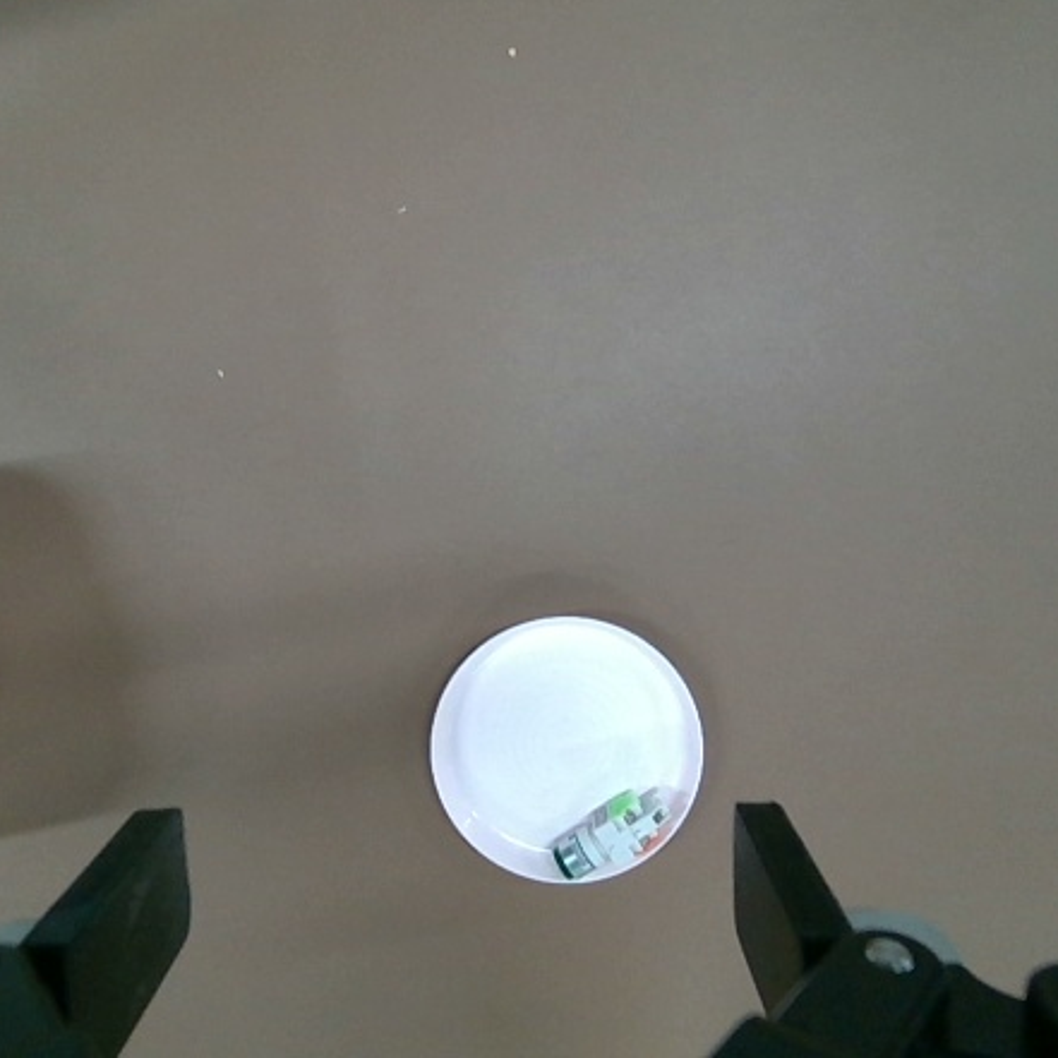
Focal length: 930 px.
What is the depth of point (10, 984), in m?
0.102
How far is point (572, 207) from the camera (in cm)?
62.5
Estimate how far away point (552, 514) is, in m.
0.636
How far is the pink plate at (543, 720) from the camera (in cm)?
63.1
